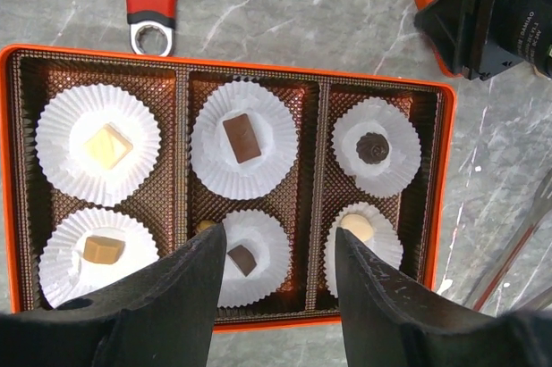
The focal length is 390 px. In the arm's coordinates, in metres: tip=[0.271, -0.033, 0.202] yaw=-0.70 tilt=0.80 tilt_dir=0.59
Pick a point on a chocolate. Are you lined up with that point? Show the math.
Chocolate: at (239, 129)
Going straight down, the gripper lands at: (229, 186)
Error right in the image ≈ 0.008 m
Error up in the image ≈ 0.045 m
Image right, in the arm's axes = (cos(yaw), sin(yaw)) = (cos(-0.70), sin(-0.70)) = (0.765, -0.644)
Image up, in the arm's axes = (-sin(yaw), cos(yaw)) = (0.644, 0.765)
Move = error right · image right + error up · image up = 0.008 · (0.765, -0.644) + 0.045 · (0.644, 0.765) = (0.035, 0.029) m
New position = tip + move = (0.271, -0.033) + (0.035, 0.029) = (0.306, -0.004) m
Length of the move = √(0.035² + 0.029²) = 0.045 m
Lined up (within 0.02 m)? 0.045 ≥ 0.02, so no
